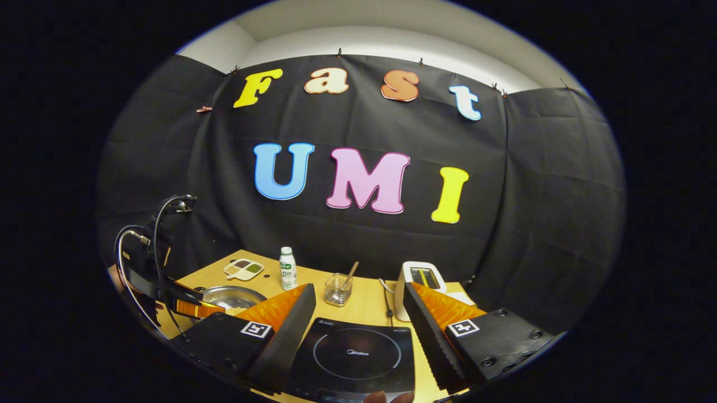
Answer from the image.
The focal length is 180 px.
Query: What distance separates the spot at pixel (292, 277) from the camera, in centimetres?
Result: 58.4 centimetres.
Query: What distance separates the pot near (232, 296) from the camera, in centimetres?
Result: 37.8 centimetres.
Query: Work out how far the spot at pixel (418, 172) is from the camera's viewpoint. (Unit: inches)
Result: 32.7 inches.
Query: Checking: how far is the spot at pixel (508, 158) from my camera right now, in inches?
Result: 30.1 inches.
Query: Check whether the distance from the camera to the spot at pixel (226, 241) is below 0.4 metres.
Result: No.
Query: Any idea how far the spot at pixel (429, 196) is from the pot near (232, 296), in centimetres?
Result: 94.1 centimetres.
